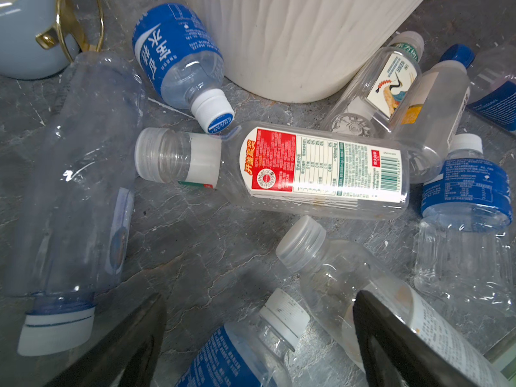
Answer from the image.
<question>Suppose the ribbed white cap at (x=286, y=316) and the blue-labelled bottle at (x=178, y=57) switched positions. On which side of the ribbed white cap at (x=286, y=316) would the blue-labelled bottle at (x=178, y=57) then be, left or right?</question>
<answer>right</answer>
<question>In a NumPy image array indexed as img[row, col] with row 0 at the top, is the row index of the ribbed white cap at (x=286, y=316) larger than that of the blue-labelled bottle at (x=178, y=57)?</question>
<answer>yes</answer>
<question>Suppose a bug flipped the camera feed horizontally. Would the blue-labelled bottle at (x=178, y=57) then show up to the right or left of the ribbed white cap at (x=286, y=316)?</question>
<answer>right</answer>
